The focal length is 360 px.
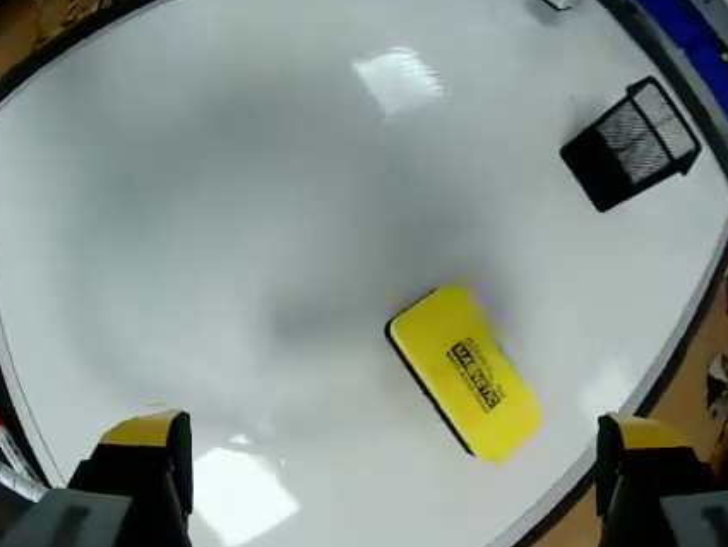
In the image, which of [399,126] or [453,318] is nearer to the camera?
[453,318]

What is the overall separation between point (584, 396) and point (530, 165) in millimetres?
194

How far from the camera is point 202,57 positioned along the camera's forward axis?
246mm

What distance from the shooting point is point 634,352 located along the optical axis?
24.6 centimetres

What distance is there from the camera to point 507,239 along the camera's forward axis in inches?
9.75

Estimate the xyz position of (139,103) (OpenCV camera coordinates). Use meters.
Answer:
(-0.186, -0.135, 0.229)

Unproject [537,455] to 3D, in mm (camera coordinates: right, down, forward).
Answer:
(121, 132, 214)

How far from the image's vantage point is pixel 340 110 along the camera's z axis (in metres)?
0.251

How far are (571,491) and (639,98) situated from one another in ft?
1.096

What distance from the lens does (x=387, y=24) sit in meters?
0.281

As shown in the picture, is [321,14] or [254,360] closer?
[254,360]

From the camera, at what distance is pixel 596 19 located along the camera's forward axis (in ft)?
1.191

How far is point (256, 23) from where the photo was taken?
261 mm

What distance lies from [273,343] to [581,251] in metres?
0.244

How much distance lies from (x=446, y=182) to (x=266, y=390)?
18.5 centimetres

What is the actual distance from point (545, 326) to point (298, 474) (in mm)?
196

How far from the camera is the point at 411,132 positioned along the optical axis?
25.6 centimetres

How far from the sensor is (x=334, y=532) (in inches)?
7.26

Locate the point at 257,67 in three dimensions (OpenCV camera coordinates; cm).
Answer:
(-9.0, -16.5, 25.0)

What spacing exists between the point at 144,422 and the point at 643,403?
356 millimetres

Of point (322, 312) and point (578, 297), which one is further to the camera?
point (578, 297)

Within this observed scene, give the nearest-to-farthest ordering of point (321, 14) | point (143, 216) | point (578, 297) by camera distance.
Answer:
point (143, 216), point (578, 297), point (321, 14)

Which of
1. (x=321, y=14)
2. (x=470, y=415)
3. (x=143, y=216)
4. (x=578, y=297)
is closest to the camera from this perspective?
(x=470, y=415)
